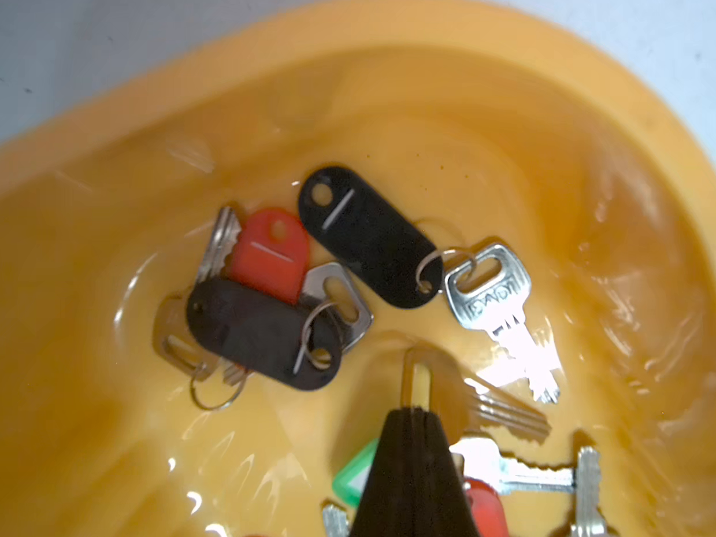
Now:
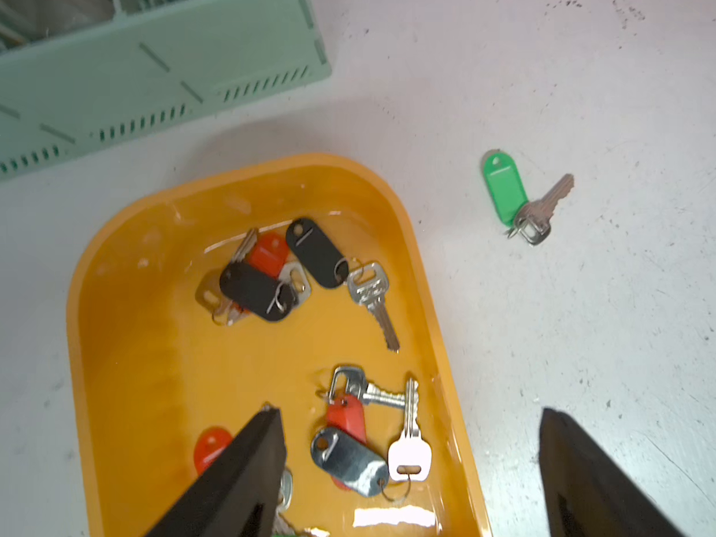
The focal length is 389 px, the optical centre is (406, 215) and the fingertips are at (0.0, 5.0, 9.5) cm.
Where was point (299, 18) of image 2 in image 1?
out of view
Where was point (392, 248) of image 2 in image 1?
[543, 208]
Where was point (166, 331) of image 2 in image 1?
[116, 419]
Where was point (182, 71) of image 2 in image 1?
out of view
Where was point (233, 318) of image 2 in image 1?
[233, 381]
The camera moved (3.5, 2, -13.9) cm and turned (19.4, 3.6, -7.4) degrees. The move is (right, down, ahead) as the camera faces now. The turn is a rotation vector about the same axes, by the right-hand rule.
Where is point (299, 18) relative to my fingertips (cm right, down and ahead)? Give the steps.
Match in image 1: out of view, so can't triangulate
Estimated depth ~ 20.1 cm
Right of the camera ~ -5.6 cm
Down from the camera ~ -9.5 cm
From the fingertips = (right, down, depth) - fingertips = (-5.6, -9.5, 20.1) - (0.0, 5.0, 9.5) = (-5.6, -14.5, 10.6) cm
Between the fingers? no
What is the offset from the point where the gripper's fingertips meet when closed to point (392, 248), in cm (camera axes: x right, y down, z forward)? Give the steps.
Match in image 1: (543, 208)
Lens distortion: small
With the camera's turn undone = (543, 208) rotated by (-19.4, -3.6, 7.4) degrees = (514, 360)
Parallax in x = 514 - 392 = 122 px
Pixels from centre = 514 - 406 = 108 px
Depth = (focal length * move right - pixels from centre * move ahead) / parallax = (389 * 3.5 - 108 * (-13.9)) / 122 = (1361.5 - (-1501.2)) / 122 = 2862.7 / 122 = 23.5 cm
Right of the camera ~ -0.9 cm
Down from the camera ~ 1.8 cm
From the fingertips = (right, down, depth) - fingertips = (-0.9, 1.8, 23.5) - (0.0, 5.0, 9.5) = (-0.9, -3.2, 14.0) cm
Between the fingers? no
